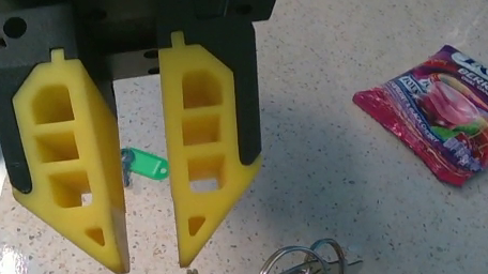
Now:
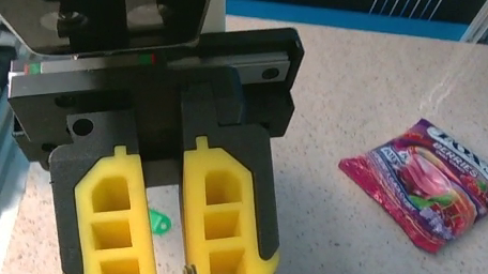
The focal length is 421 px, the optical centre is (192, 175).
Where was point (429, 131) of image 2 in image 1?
[454, 56]
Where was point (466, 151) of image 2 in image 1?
out of view
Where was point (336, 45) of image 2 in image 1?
out of view
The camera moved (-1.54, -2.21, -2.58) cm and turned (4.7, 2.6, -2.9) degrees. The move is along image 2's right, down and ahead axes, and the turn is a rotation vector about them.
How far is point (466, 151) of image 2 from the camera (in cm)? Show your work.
Match in image 1: out of view, so can't triangulate
Estimated depth ≈ 45.9 cm
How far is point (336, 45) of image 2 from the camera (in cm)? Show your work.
Match in image 1: out of view, so can't triangulate
Estimated depth ≈ 62.2 cm
